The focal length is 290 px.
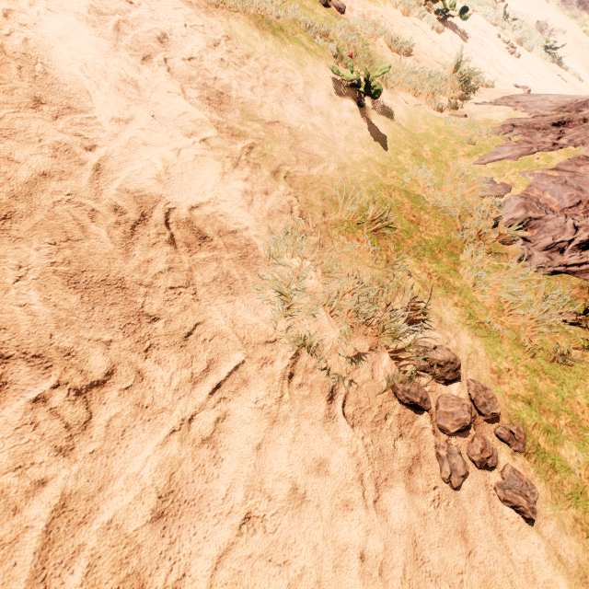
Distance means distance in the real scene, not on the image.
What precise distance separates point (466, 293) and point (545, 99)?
3072mm

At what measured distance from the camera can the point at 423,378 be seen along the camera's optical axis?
1.49 metres

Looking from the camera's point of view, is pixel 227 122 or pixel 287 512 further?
pixel 227 122

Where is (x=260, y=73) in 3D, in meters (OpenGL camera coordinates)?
(-0.27, 1.80, -2.39)

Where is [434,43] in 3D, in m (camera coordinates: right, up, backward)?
(2.61, 4.67, -5.48)

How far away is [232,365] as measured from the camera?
1143 millimetres

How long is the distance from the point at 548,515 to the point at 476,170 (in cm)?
264

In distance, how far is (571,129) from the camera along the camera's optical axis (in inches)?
111

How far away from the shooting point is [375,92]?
2.40 meters

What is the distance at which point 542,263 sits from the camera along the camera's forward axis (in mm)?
2283

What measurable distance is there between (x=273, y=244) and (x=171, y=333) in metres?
0.65

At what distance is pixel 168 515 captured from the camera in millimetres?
893

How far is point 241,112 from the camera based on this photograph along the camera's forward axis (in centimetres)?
204

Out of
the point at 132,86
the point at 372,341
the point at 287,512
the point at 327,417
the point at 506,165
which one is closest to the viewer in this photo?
the point at 287,512

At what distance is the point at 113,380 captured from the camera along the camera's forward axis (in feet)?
3.29

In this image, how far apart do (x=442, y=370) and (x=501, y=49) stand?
11309 mm

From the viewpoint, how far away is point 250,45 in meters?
2.58

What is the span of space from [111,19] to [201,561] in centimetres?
302

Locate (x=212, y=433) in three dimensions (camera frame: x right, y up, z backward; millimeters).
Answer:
(-288, -484, -1029)

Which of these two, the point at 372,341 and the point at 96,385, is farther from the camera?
the point at 372,341

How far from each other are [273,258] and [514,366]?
1591mm

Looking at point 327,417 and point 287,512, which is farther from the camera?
point 327,417

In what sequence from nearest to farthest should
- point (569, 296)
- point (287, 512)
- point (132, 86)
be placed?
point (287, 512), point (132, 86), point (569, 296)
